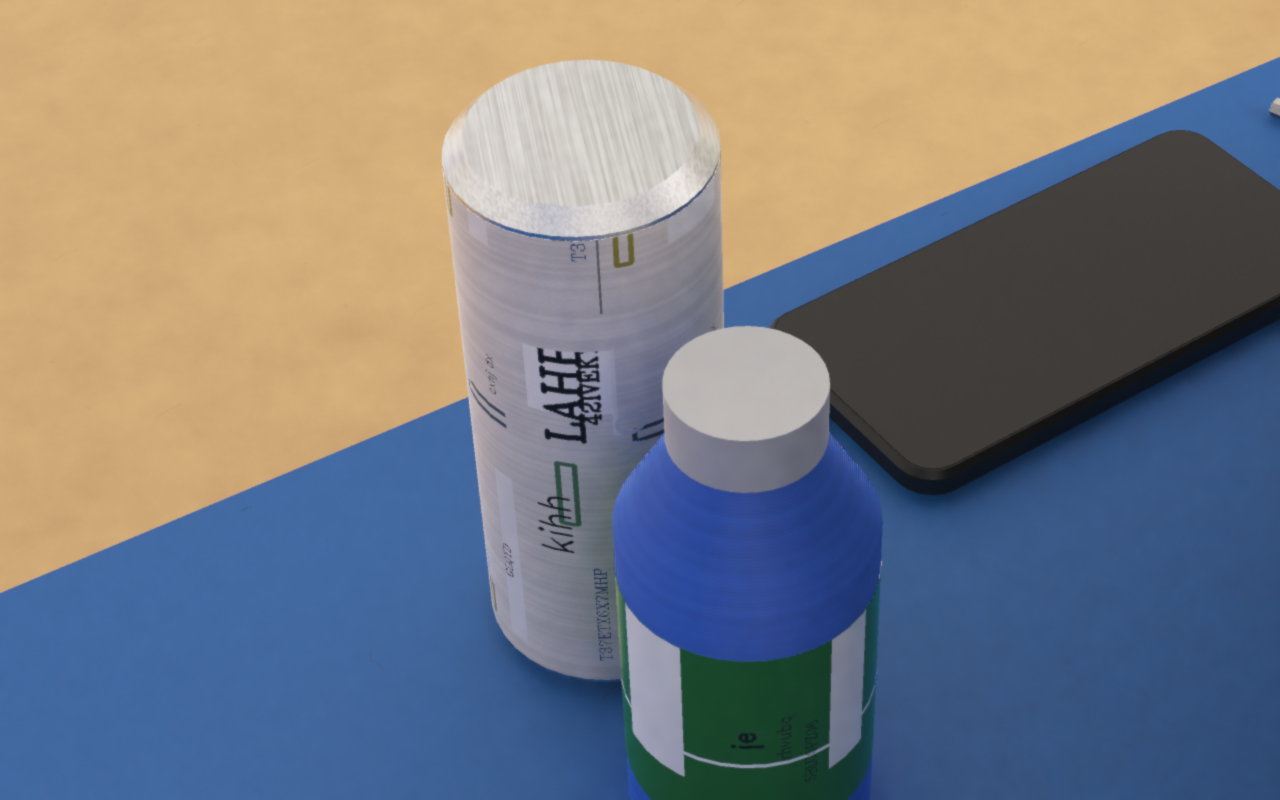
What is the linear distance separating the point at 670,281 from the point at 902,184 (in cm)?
120.8

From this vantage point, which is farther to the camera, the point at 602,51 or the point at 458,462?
the point at 602,51

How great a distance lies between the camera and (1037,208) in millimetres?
649

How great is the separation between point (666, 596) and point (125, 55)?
1.421m

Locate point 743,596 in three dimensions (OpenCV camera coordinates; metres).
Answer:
(0.019, 0.036, 0.454)

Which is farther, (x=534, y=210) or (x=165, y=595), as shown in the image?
(x=165, y=595)

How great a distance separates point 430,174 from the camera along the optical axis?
5.538ft

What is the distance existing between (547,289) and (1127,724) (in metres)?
0.166

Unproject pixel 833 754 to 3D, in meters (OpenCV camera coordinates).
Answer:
(0.038, 0.069, 0.491)

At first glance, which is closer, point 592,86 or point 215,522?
point 592,86

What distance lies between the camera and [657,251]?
0.465 m

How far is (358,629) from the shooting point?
56.4 centimetres

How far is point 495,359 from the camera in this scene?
48.8 centimetres

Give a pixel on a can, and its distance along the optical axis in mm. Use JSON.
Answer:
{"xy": [575, 323], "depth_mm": 472}

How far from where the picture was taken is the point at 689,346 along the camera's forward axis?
1.497ft

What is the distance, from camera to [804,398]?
445 millimetres

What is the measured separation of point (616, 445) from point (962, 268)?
0.168 metres

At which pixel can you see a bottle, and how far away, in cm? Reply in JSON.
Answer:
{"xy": [748, 584], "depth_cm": 45.3}

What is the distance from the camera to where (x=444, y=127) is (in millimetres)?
1725
